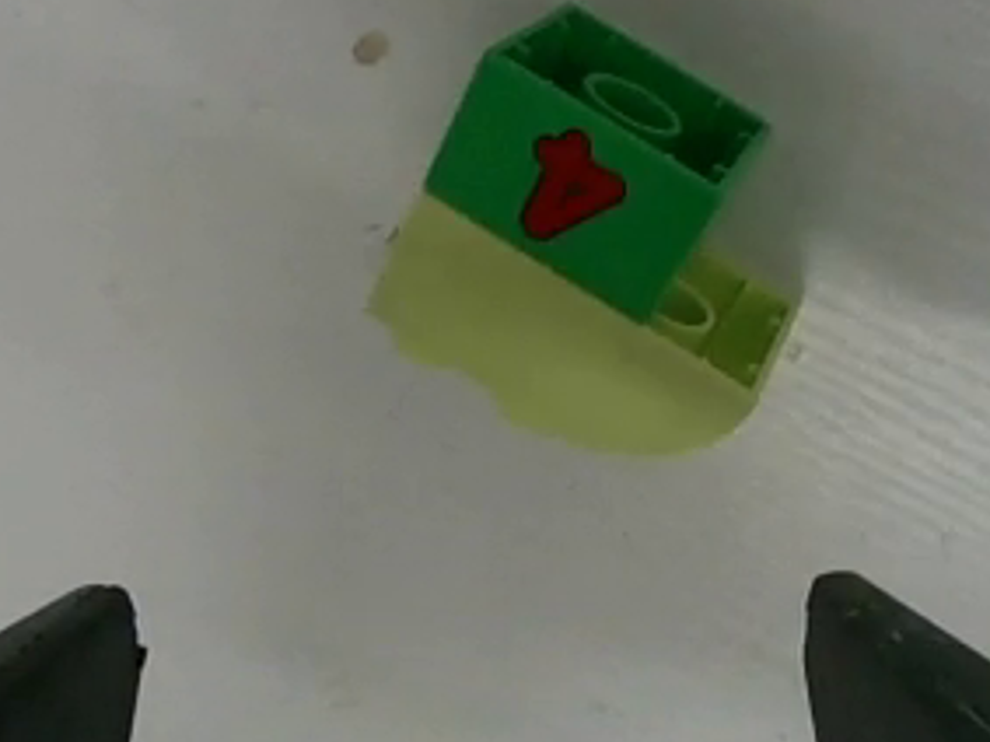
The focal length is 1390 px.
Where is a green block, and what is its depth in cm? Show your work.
Pixel: (592, 155)
Edges: (473, 83), (709, 226)
Size in the image = sqrt((709 - 473)**2 + (226 - 83)**2) = 276 px
Physical size ~ 3.1 cm
Depth = focal length * physical size / size in the image = 1390 * 3.1 / 276 = 15.6 cm
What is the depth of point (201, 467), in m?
0.235
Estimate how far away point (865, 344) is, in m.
0.187
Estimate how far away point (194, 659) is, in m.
0.255
